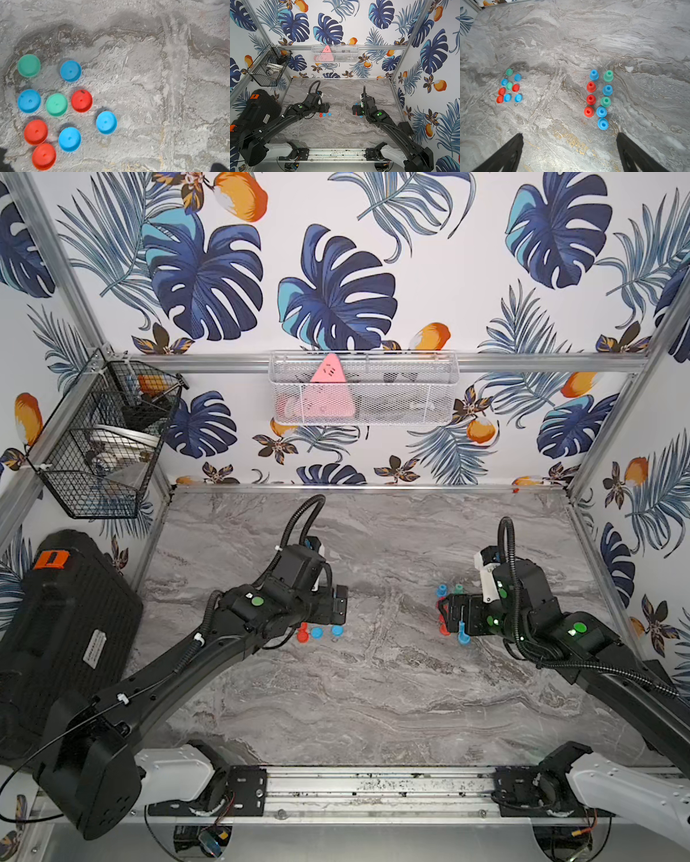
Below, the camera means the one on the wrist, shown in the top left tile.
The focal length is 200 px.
- Looking at the red cap located at (44, 157), how wide is it? Report lengths in mm. Digits only.
= 27
- please estimate depth for the red cap located at (44, 157)
Report lengths in mm. Digits only.
= 232
